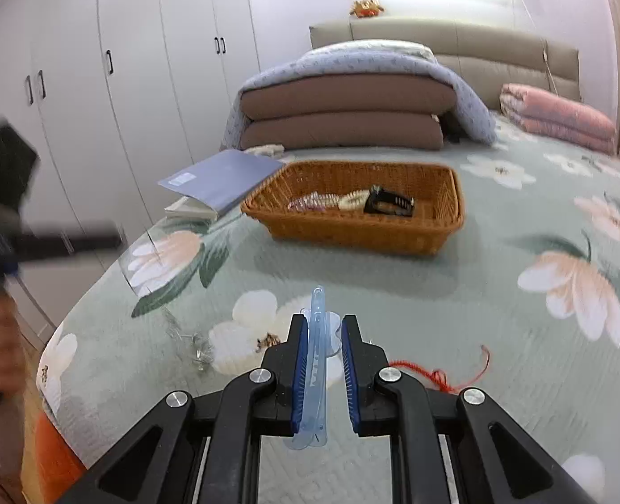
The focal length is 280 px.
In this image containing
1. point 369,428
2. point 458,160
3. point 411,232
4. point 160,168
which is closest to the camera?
point 369,428

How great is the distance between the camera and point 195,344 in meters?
0.259

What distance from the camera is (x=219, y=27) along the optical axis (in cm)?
127.9

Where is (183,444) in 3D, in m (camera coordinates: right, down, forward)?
(-0.033, 0.049, 0.052)

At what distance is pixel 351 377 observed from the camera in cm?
8.1

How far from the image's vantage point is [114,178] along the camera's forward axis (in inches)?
37.34

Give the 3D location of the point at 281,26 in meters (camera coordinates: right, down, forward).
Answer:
(-0.238, -1.677, 1.534)

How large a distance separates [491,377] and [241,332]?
0.238 metres

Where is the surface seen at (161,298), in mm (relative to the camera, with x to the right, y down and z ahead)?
(-199, 61, 325)

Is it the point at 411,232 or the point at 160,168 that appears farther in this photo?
the point at 160,168

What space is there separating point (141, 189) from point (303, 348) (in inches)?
52.26

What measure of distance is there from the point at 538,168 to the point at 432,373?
67.2 cm

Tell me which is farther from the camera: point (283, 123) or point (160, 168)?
point (160, 168)

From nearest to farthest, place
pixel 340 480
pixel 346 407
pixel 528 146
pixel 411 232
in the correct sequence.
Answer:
1. pixel 340 480
2. pixel 346 407
3. pixel 411 232
4. pixel 528 146

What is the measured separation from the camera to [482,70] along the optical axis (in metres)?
1.128

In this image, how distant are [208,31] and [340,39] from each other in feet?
2.731

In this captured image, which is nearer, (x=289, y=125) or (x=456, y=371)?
(x=456, y=371)

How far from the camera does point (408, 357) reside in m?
0.213

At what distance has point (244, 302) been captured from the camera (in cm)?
29.8

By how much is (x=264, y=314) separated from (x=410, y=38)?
1749mm

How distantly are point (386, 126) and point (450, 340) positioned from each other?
0.610 meters

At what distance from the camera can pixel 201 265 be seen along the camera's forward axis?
1.209ft

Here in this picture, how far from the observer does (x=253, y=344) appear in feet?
0.824
